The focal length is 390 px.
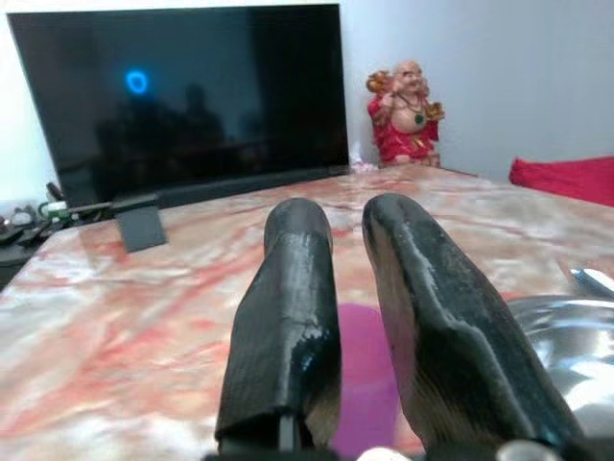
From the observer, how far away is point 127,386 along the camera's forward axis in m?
0.320

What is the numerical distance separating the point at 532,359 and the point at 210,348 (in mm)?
328

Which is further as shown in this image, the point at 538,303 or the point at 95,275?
the point at 95,275

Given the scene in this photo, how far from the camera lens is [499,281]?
412mm

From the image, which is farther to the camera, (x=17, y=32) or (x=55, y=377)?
(x=17, y=32)

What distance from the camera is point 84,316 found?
43.9 centimetres

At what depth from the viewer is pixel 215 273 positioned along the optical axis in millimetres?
508

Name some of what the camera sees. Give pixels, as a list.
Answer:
- cup (362, 370)

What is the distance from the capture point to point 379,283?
9.0 centimetres

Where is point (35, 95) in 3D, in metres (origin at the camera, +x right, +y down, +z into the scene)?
(-0.855, -0.413, 1.194)

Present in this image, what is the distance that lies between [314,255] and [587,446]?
0.056 m

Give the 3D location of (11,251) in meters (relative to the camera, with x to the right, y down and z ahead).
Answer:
(-0.903, 0.072, 1.163)

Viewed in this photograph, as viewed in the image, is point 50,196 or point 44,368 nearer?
point 44,368

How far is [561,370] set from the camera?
0.855 feet

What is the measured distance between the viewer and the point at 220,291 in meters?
0.458

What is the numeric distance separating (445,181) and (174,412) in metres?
0.712

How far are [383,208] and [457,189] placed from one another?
2.427ft

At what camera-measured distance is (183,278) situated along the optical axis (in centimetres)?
50.6
